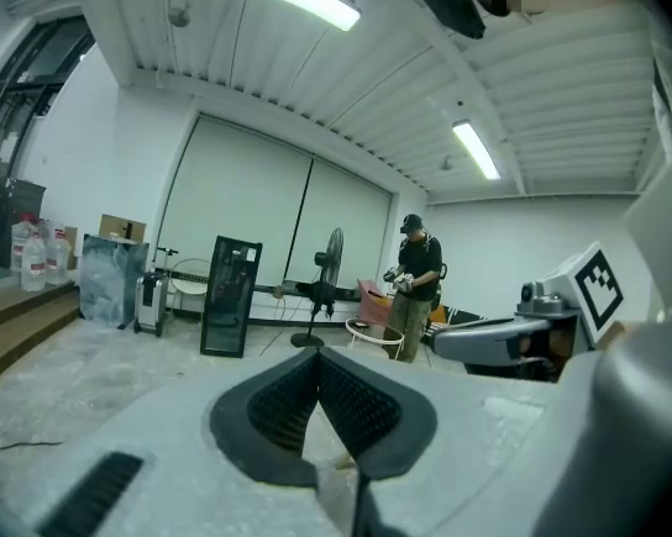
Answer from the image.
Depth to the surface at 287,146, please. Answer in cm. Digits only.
245.5

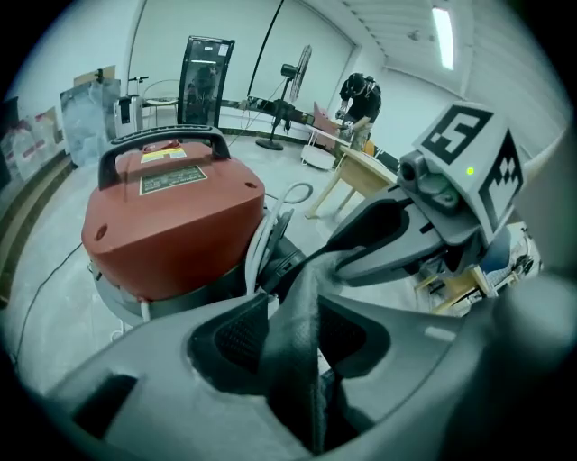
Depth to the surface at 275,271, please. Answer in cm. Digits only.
12.7

